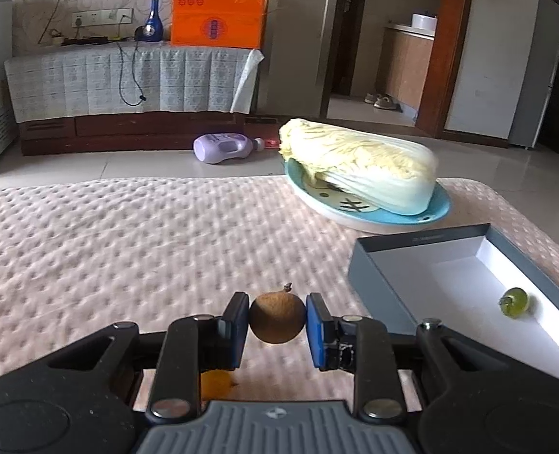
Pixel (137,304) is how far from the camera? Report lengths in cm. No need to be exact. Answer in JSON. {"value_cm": 25}
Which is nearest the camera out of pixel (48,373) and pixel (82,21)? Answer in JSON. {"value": "pixel (48,373)"}
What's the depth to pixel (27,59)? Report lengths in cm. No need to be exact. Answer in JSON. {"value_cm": 120}
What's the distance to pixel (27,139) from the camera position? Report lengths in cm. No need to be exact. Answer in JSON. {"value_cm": 141}
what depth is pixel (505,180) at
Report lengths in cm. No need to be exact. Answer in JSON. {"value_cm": 205}
